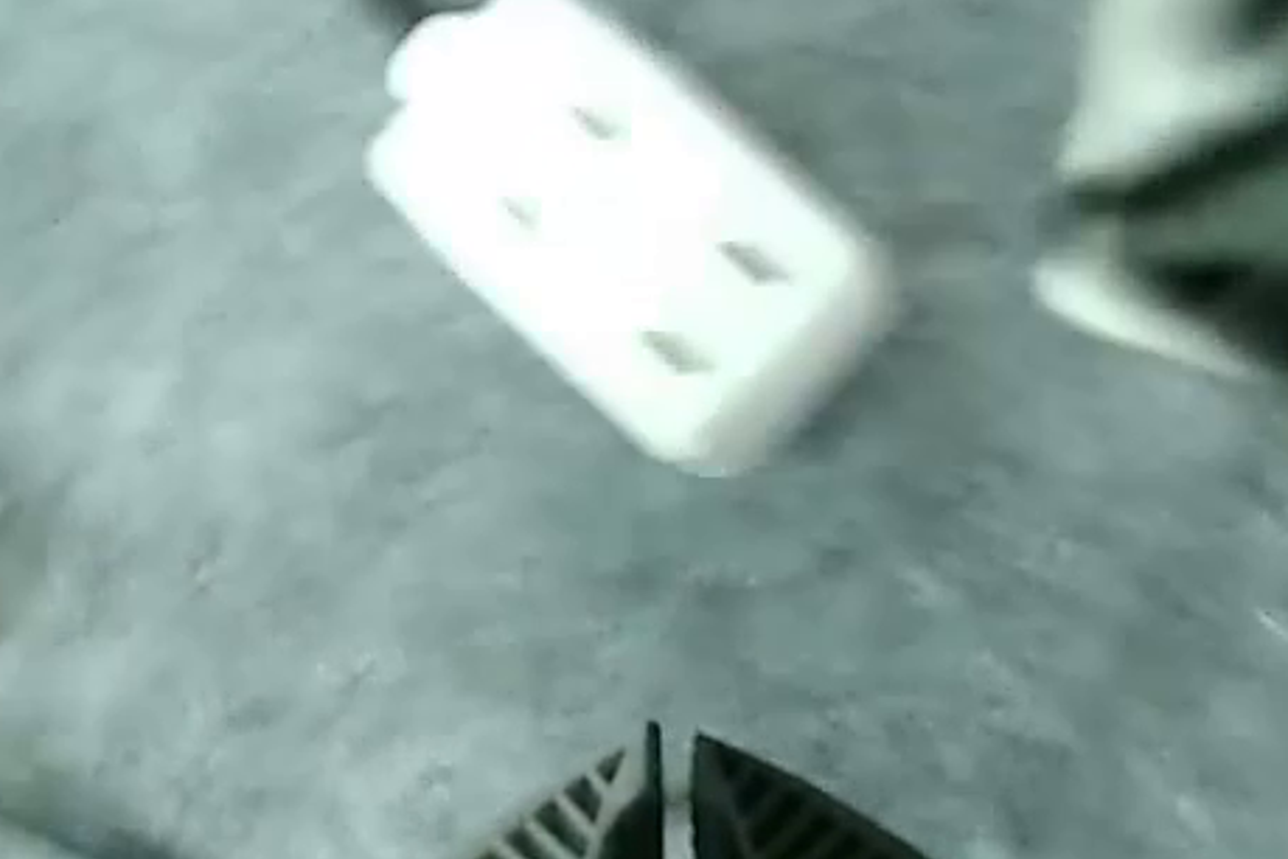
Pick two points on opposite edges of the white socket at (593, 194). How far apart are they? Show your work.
Actual span: about 5.1 cm
Opposite edges: (412, 29), (820, 402)
Apparent span = sqrt((820 - 412)^2 + (402 - 29)^2) = 553 px
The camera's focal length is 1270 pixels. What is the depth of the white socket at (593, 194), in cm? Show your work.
Distance = focal length * actual span / apparent span = 1270 * 5.1 / 553 = 11.7 cm
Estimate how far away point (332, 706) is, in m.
0.137
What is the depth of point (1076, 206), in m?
0.119
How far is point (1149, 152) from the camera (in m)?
0.118
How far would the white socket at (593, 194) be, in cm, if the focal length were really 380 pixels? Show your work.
Distance = focal length * actual span / apparent span = 380 * 5.1 / 553 = 3.5 cm
